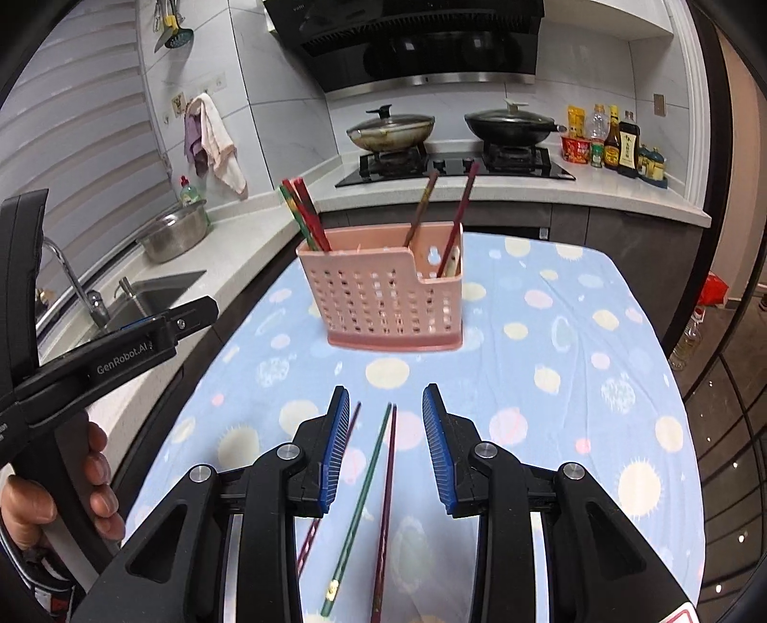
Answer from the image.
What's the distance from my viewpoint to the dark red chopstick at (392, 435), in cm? Around 29.1 cm
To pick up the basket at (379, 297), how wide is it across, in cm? Around 17.6 cm
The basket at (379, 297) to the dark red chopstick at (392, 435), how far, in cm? Around 15.2 cm
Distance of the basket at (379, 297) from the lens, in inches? Around 13.2 in
